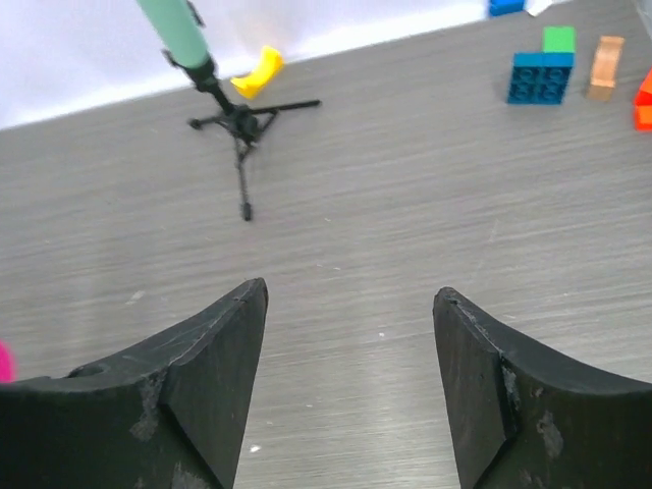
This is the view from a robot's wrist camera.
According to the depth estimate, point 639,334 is 394 millimetres from the camera.
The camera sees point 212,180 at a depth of 600 millimetres.
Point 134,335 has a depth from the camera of 537 millimetres.
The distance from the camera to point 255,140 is 589 millimetres.
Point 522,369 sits 74 millimetres from the camera.
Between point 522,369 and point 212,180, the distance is 567 millimetres.
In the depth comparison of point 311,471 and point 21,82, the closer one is point 311,471.
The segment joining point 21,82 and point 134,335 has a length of 445 millimetres.
